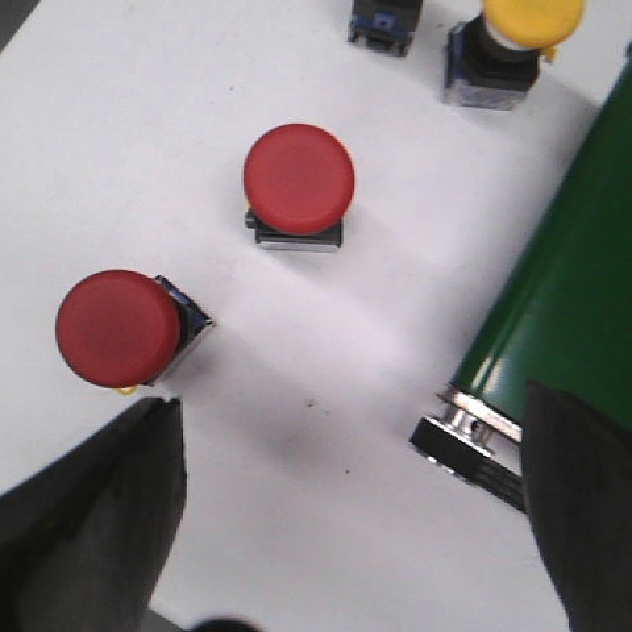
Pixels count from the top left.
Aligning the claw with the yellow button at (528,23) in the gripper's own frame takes 6.5cm right and 7.9cm up.
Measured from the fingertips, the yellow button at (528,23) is 18.5cm away.
